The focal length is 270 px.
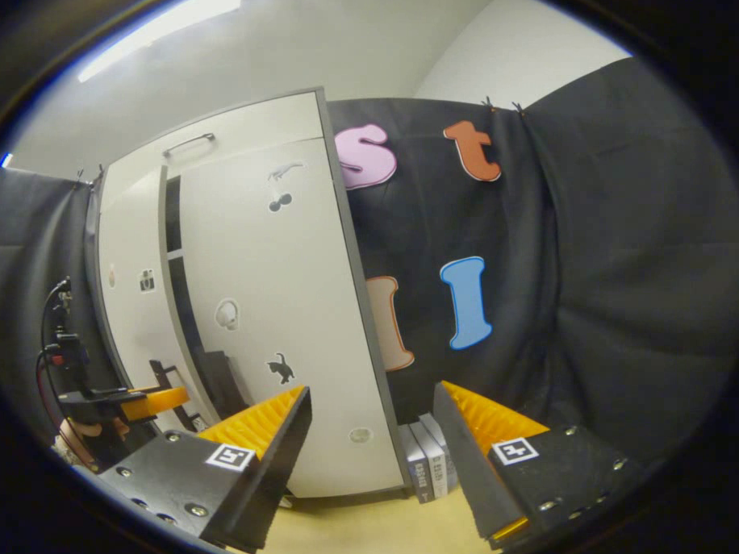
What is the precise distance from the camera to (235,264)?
364 mm

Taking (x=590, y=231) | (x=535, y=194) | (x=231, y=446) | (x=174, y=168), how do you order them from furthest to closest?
(x=535, y=194) → (x=590, y=231) → (x=174, y=168) → (x=231, y=446)

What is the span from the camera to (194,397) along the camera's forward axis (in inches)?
9.78

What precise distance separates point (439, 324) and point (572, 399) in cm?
69.6

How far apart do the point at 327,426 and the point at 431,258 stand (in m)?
0.547

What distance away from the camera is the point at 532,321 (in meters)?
0.741

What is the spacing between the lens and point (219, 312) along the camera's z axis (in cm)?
35.9

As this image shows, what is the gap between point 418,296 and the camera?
2.349 feet

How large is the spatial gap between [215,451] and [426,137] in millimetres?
933

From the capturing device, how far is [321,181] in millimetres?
380

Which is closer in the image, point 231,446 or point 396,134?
point 231,446

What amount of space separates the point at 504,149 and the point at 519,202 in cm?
25.2

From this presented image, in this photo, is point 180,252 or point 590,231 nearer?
point 180,252

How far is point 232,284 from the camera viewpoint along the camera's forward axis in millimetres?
363

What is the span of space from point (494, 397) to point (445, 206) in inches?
29.75

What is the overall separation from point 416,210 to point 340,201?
1.271 ft

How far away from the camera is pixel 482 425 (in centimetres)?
9.2

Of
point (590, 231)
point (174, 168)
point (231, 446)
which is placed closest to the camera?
point (231, 446)

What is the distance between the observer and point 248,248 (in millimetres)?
366

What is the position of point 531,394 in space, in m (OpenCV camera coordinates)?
(0.635, 0.522, 0.782)

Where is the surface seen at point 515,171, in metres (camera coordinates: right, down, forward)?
(0.525, -0.432, 0.761)

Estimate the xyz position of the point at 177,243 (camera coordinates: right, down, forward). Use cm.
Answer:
(-32.4, -6.6, 35.2)
